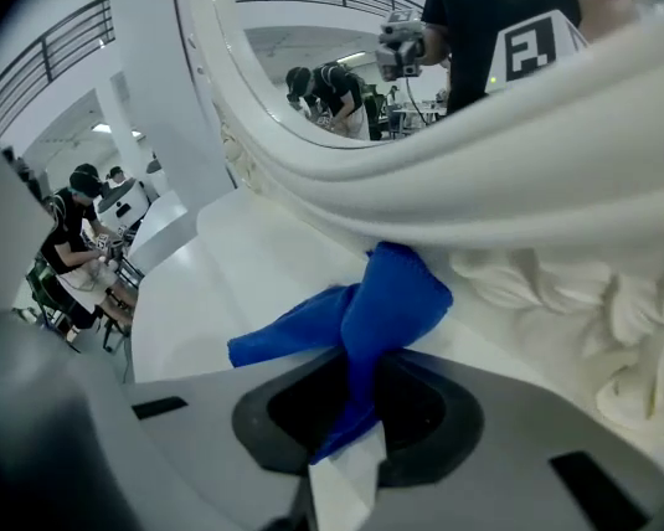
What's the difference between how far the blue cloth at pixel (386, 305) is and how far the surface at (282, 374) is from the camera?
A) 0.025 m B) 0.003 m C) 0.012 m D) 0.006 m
A
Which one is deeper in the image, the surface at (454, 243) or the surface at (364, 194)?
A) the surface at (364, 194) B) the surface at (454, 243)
A
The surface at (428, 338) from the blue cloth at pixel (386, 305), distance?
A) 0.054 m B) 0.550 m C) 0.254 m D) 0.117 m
A
